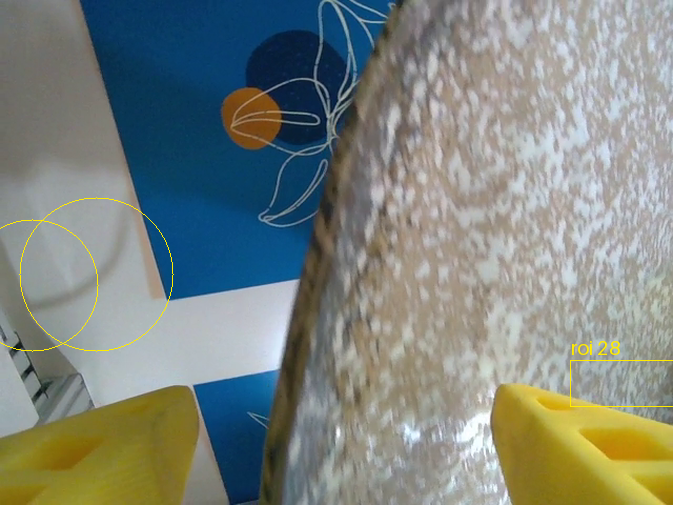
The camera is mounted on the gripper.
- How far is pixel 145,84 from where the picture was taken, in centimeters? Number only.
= 39.7
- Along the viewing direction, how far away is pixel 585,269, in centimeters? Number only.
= 14.5
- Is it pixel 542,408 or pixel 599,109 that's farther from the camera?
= pixel 599,109
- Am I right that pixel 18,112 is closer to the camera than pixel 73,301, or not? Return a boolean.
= true
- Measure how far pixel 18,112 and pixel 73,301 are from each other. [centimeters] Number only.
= 20.4
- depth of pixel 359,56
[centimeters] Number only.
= 41.9
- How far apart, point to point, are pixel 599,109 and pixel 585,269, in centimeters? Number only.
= 5.4
